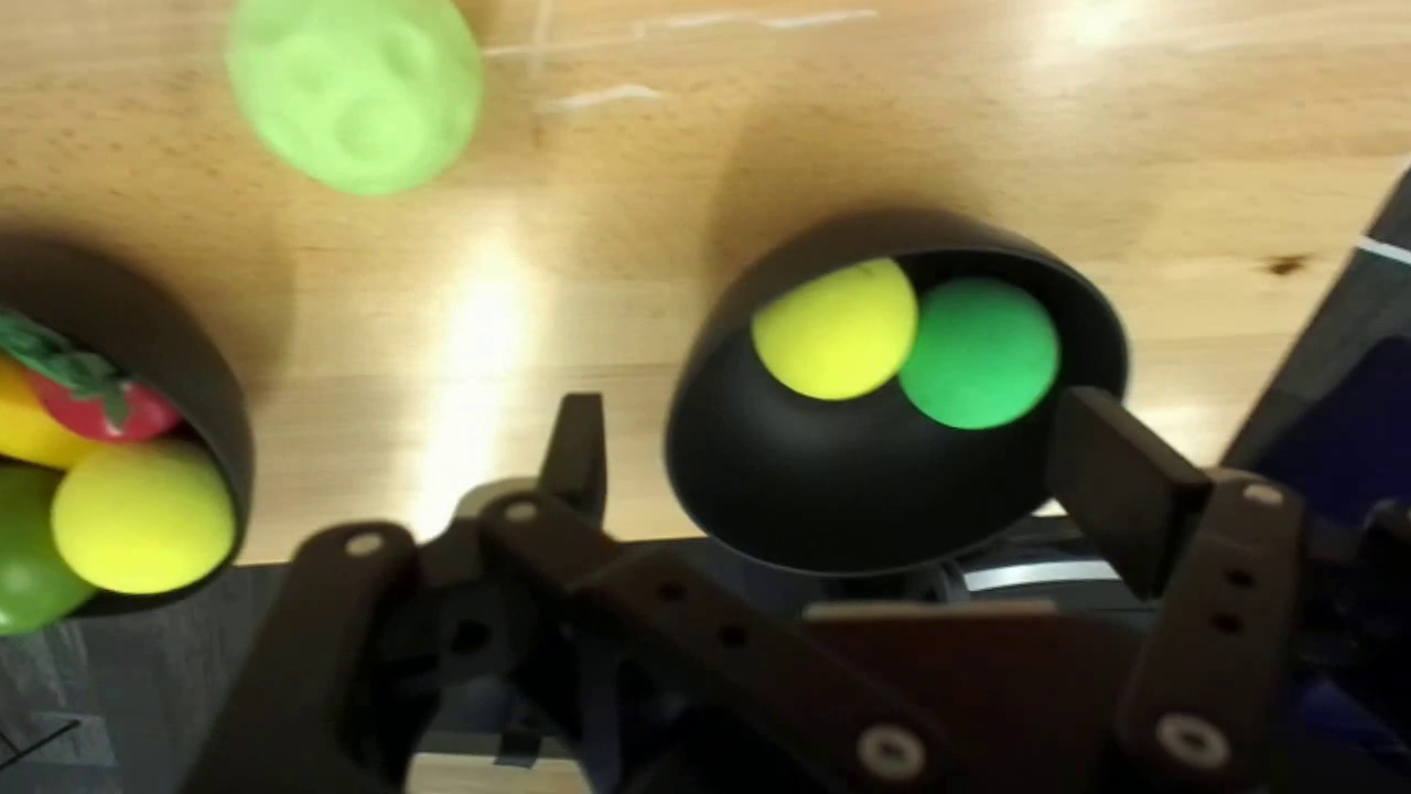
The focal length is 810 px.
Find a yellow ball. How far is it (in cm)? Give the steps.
Position in the image: (836, 332)
Endpoints: (769, 372), (915, 299)
Span in the image = √((915 − 769)² + (372 − 299)²) = 163 px
Actual span ≈ 6.0 cm
Depth = focal length × actual span ÷ span in the image = 810 × 6.0 ÷ 163 = 29.8 cm
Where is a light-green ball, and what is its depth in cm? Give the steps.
Position in the image: (358, 94)
Endpoints: (235, 98), (482, 98)
Span in the image = 482 − 235 = 247 px
Actual span ≈ 6.4 cm
Depth = focal length × actual span ÷ span in the image = 810 × 6.4 ÷ 247 = 21.0 cm
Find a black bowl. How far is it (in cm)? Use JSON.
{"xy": [860, 486], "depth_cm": 37.1}
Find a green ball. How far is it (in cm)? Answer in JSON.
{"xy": [979, 353], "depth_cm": 29.5}
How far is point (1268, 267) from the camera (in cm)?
34.4
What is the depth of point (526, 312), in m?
0.330
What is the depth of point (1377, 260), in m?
1.469
